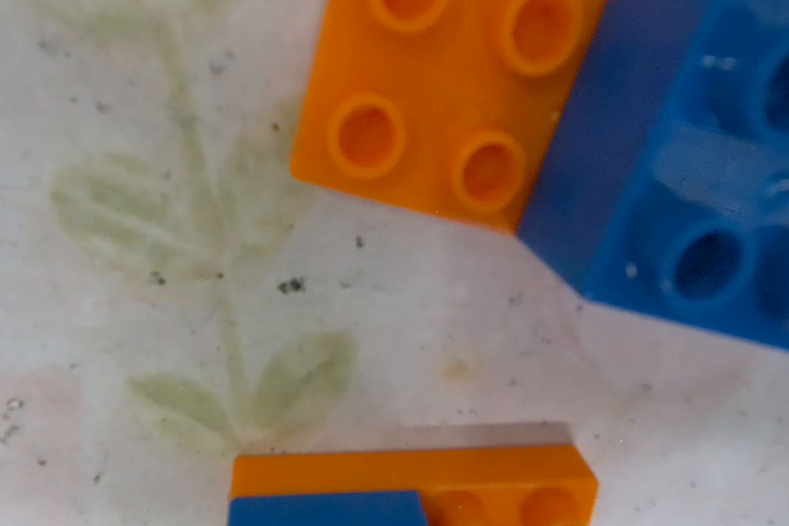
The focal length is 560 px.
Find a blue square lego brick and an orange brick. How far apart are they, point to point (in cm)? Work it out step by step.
Blue square lego brick: pixel (760, 124), depth ≈ 5.0 cm
Orange brick: pixel (458, 26), depth ≈ 6.6 cm
Gap in the image plane ≈ 2.8 cm
Depth gap = 6.6 - 5.0 = 1.6 cm
Distance = √(gap in the image plane² + depth gap²) = √(2.8² + 1.6²) = 3.2 cm
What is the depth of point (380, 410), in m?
0.10
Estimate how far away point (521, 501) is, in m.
0.10
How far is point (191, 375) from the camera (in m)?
0.09
